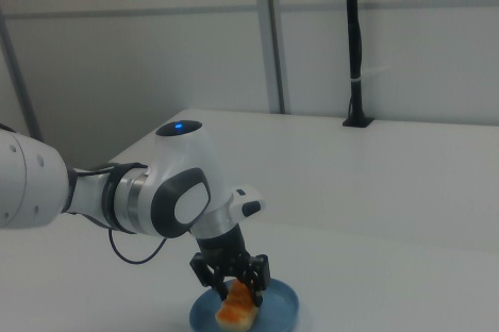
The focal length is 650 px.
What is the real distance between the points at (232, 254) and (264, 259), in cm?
5.6
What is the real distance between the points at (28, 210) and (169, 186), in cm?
23.0
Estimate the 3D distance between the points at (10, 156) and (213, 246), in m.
0.41
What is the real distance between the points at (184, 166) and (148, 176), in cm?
5.3
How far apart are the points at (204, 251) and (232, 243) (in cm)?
4.8
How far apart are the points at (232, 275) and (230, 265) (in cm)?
2.9
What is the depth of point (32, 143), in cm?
71.4
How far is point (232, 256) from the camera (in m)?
1.05
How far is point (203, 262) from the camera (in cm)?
111.0
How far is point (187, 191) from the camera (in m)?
0.90
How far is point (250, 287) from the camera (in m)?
1.10
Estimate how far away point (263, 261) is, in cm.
106.3
